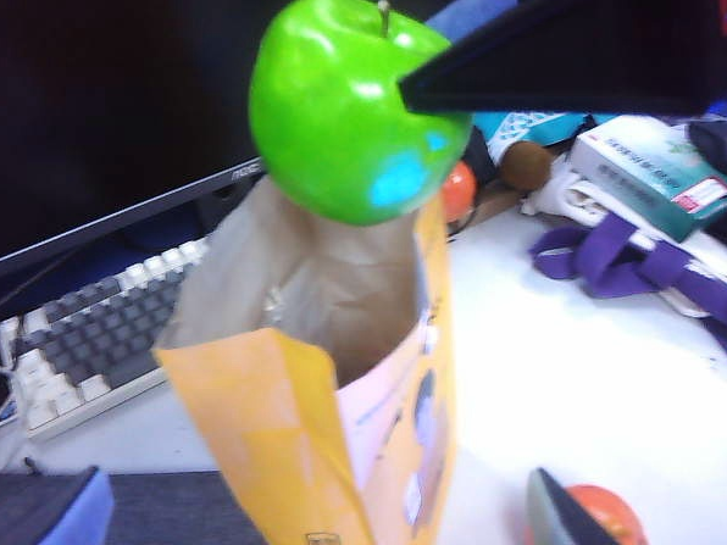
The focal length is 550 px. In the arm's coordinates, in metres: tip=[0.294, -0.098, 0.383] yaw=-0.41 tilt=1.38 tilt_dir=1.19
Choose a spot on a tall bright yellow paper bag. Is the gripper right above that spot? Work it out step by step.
Tall bright yellow paper bag: at (298, 448)
Going straight down, the gripper lands: below the picture
Offset right in the picture ≈ -0.043 m
Offset up in the picture ≈ 0.089 m
Picture right, in the arm's axes = (cos(yaw), sin(yaw)) = (cos(-0.41), sin(-0.41)) = (0.917, -0.399)
Picture up, in the arm's axes = (-sin(yaw), cos(yaw)) = (0.399, 0.917)
Move = offset right * picture right + offset up * picture up = -0.043 * (0.917, -0.399) + 0.089 * (0.399, 0.917) = (-0.004, 0.099) m
New position = tip + move = (0.294, -0.098) + (-0.004, 0.099) = (0.290, 0.001) m
Length of the move = sqrt((-0.004)^2 + 0.099^2) = 0.099 m
Lined up (within 0.02 m)? 0.099 >= 0.02, so no
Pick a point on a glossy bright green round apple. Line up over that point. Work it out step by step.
Glossy bright green round apple: at (347, 106)
Going straight down, the gripper lands: below the picture
Offset right in the picture ≈ 0.002 m
Offset up in the picture ≈ 0.113 m
Picture right, in the arm's axes = (cos(yaw), sin(yaw)) = (cos(-0.41), sin(-0.41)) = (0.917, -0.399)
Picture up, in the arm's axes = (-sin(yaw), cos(yaw)) = (0.399, 0.917)
Move = offset right * picture right + offset up * picture up = 0.002 * (0.917, -0.399) + 0.113 * (0.399, 0.917) = (0.047, 0.103) m
New position = tip + move = (0.294, -0.098) + (0.047, 0.103) = (0.341, 0.005) m
Length of the move = sqrt(0.047^2 + 0.103^2) = 0.113 m
Lined up before the move (within 0.02 m)? 0.113 >= 0.02, so no
